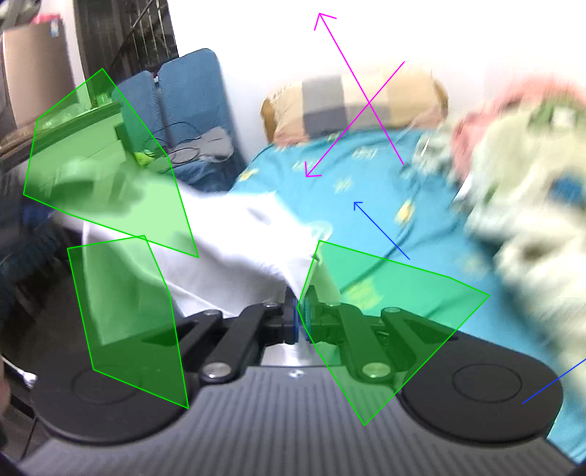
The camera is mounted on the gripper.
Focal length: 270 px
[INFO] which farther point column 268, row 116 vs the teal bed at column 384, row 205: Point column 268, row 116
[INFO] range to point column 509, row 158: 308mm
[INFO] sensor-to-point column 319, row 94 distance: 996mm
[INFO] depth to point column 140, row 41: 1173mm
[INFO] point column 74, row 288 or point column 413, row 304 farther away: Point column 74, row 288
